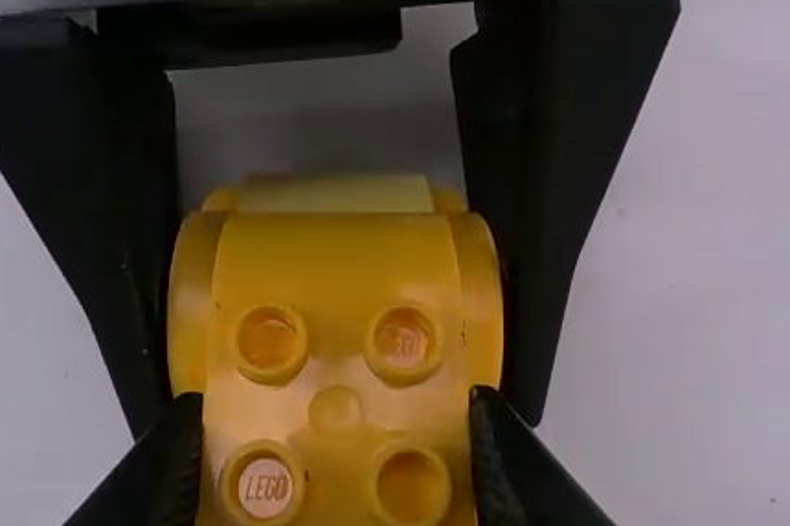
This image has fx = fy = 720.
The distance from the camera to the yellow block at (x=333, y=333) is 8.9 centimeters.
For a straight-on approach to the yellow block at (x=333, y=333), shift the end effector 0.0 centimeters to the left and 1.5 centimeters up.
